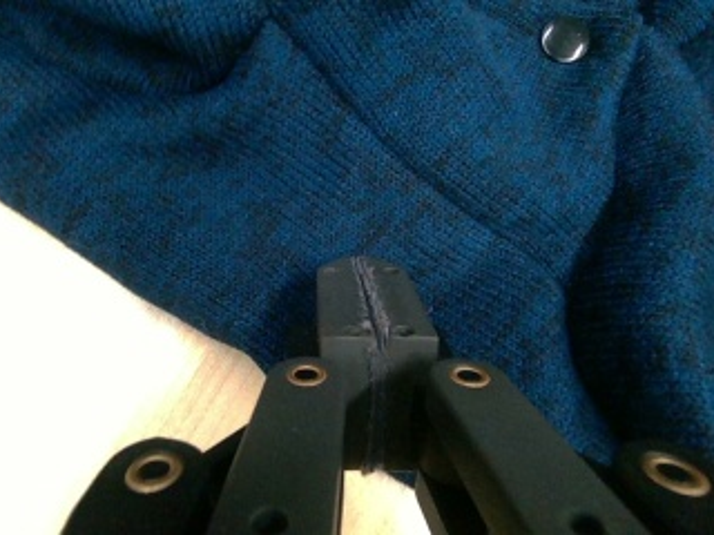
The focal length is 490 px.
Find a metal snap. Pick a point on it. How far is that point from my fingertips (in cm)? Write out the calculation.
Where the fingertips would meet: pixel (355, 299), depth ≈ 11.4 cm
Metal snap: pixel (565, 39), depth ≈ 13.6 cm
Ahead = object depth − fingertip depth = 13.6 − 11.4 = 2.2 cm
Right of the fingertips ≈ 6.2 cm
Down from the fingertips ≈ -7.2 cm
Total distance = √(ahead² + right² + down²) = √(2.2² + 6.2² + (-7.2)²) = 9.8 cm
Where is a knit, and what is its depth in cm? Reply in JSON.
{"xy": [467, 143], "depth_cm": 12.7}
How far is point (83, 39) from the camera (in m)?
0.123
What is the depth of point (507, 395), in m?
0.067
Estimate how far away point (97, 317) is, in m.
0.112
